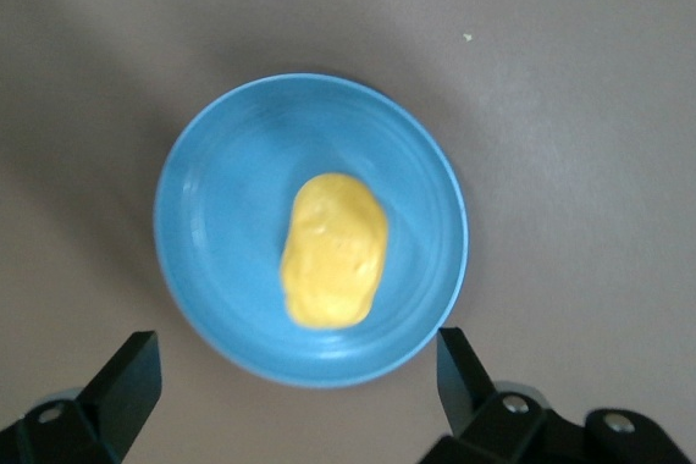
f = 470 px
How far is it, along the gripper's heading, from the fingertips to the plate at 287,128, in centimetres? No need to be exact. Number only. 14
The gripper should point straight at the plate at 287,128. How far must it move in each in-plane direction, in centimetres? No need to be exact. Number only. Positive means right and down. [-1, -7]
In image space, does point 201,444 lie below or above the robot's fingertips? below
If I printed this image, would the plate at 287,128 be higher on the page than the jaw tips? yes
